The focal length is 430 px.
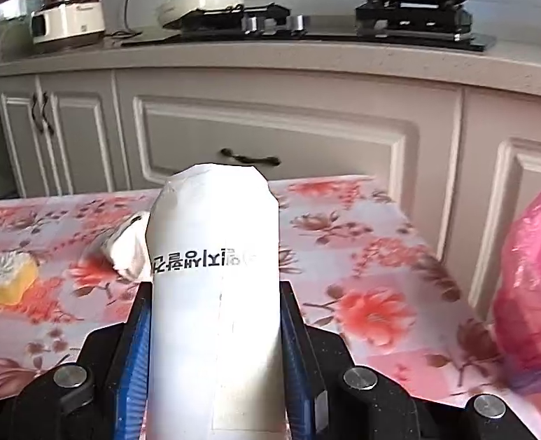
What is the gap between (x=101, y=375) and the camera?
81 mm

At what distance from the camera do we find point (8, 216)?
0.57 meters

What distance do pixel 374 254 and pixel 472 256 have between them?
0.26 metres

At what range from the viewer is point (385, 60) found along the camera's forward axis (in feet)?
1.81

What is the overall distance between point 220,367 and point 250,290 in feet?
0.07

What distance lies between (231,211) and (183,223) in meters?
0.01

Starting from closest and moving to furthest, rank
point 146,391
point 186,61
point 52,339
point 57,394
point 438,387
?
point 57,394 < point 146,391 < point 438,387 < point 52,339 < point 186,61

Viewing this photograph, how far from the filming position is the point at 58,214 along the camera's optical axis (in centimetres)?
57.3

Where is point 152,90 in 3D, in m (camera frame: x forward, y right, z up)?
(0.852, -0.243, 0.272)

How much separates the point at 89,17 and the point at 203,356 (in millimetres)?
1601

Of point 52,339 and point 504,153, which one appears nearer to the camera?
point 52,339

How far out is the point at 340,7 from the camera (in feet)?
3.64

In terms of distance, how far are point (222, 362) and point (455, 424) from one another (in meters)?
0.06

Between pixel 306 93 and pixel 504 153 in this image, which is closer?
pixel 504 153

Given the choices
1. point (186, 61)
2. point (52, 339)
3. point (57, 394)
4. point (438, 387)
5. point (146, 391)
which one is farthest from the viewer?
point (186, 61)

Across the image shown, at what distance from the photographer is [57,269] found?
445 millimetres

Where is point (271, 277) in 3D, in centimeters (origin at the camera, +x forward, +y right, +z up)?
(11.1, 0.0, -1.5)

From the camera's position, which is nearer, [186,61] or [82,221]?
[82,221]

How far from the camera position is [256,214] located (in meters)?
0.12

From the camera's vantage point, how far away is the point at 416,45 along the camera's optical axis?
576 mm

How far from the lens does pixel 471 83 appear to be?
0.50 metres

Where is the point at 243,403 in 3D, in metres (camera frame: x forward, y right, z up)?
(0.096, -0.005, -0.044)

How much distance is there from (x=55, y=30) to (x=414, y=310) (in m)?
1.47
